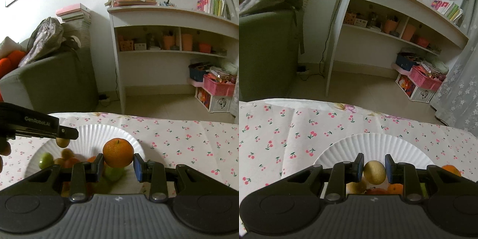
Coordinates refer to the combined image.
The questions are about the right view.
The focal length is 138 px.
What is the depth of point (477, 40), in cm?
61.2
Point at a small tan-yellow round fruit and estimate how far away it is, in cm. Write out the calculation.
Position in the image: (375, 174)
Endpoints: (374, 160), (374, 185)
Apparent span = 185 − 160 = 25 px
Real span ≈ 2.6 cm
Depth = focal length × real span ÷ apparent span = 138 × 2.6 ÷ 25 = 14.4 cm
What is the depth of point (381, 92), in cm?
109.9
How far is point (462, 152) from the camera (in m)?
0.341
